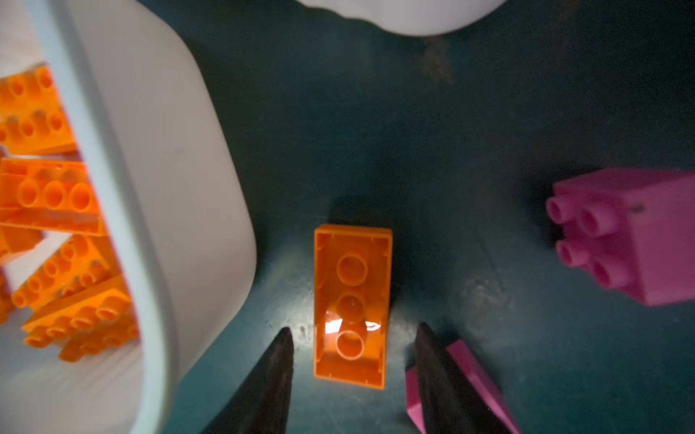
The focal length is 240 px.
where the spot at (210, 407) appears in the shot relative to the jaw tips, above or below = below
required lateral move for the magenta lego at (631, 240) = right
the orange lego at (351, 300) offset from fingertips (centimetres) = right: 0.2 / up: 0.4 / forward: 1.5
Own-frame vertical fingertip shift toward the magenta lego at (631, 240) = up
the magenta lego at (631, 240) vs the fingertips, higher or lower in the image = higher
